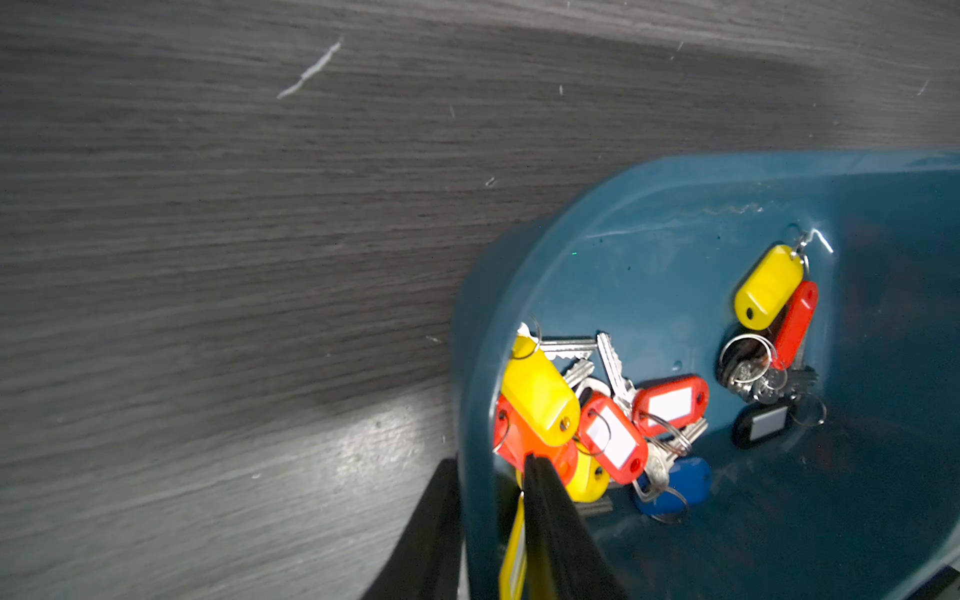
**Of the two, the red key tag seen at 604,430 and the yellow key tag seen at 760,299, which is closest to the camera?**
The red key tag.

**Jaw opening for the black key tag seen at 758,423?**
2 cm.

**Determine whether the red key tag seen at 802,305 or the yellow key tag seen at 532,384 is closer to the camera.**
The yellow key tag.

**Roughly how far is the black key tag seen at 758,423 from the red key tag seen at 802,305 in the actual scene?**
6 cm.

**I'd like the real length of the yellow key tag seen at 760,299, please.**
4 cm.

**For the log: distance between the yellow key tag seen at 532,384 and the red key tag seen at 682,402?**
8 cm.

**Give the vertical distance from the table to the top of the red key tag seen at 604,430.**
2 cm.

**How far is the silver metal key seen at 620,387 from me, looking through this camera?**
14 cm.

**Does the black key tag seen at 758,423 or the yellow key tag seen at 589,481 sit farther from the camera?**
The black key tag.

